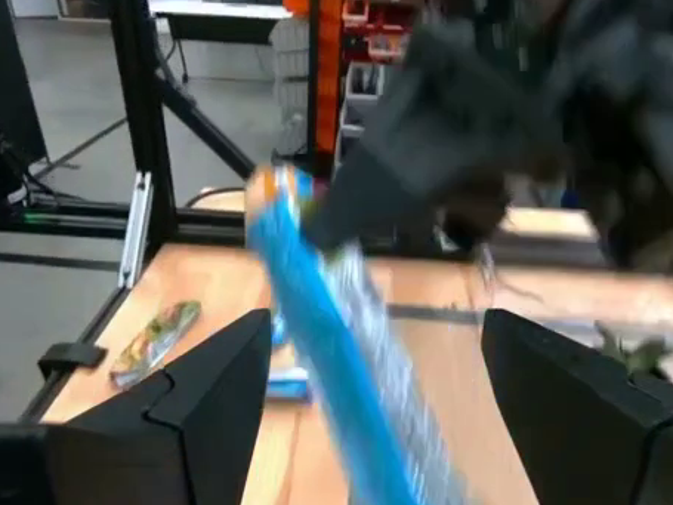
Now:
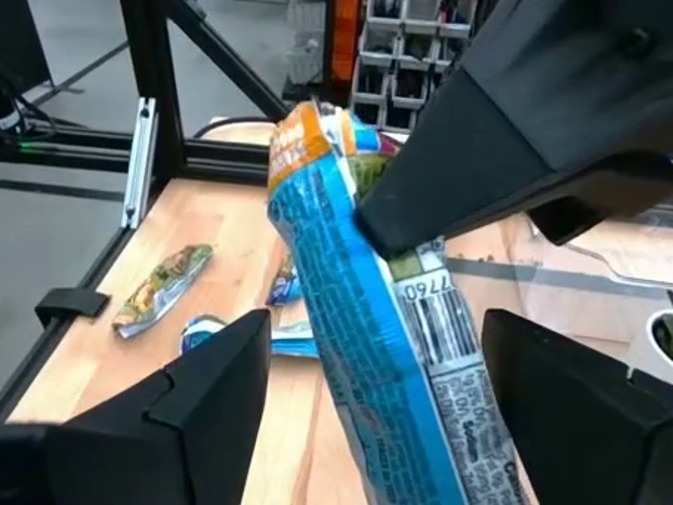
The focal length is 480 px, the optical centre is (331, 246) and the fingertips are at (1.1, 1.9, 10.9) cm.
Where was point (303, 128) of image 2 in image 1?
[263, 181]
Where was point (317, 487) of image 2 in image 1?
out of view
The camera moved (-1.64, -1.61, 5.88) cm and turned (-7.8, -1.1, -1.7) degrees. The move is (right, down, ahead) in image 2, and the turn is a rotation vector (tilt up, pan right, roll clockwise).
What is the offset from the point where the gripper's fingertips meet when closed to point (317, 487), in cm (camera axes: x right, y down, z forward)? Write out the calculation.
Match in image 1: out of view, so can't triangulate
Depth by eye: about 33.1 cm
Right of the camera: about -1.0 cm
Down from the camera: about 16.8 cm
From the fingertips = (right, down, depth) - fingertips = (-1.0, 16.8, 33.1) - (1.1, 1.9, 10.9) = (-2.1, 14.9, 22.2) cm
Would the fingertips close on that exact spot? no
